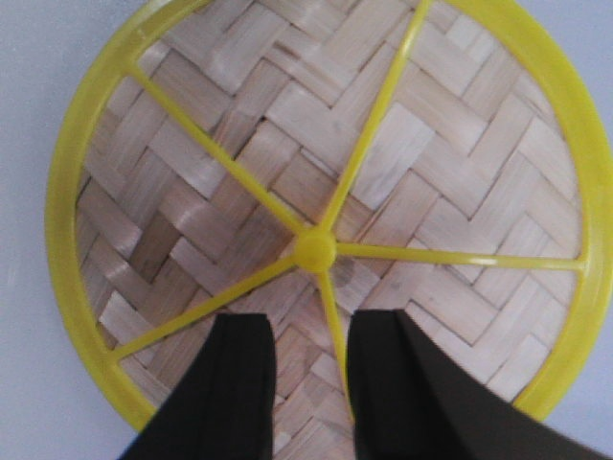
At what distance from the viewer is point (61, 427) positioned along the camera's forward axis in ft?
0.709

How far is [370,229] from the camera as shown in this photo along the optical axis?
0.528 ft

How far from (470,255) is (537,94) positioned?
0.063 m

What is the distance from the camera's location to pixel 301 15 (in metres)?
0.170

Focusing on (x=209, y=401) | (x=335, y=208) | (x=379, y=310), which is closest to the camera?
(x=209, y=401)

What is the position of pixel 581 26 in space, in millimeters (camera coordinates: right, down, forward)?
(111, -77, 190)

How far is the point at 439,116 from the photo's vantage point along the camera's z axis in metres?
0.165

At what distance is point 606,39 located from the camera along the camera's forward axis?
18.9 centimetres

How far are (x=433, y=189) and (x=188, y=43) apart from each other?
0.103m

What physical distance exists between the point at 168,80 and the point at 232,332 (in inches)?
4.30

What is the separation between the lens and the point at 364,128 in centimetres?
16.2

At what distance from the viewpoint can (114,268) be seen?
0.182 meters

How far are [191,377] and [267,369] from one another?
14 millimetres

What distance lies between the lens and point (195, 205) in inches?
6.65

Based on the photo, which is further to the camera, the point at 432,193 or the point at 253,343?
the point at 432,193

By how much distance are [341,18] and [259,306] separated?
10.6 cm

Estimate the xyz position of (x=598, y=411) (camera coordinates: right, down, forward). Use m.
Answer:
(0.125, 0.082, 0.201)

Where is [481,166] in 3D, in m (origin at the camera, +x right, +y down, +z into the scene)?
(0.062, -0.018, 0.165)

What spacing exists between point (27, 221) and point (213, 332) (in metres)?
0.150

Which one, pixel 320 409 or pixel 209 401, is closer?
pixel 209 401

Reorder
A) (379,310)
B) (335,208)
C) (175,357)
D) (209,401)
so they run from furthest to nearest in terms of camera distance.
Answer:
1. (175,357)
2. (335,208)
3. (379,310)
4. (209,401)

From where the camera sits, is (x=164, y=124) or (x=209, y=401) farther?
(x=164, y=124)

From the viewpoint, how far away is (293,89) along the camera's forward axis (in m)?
0.165
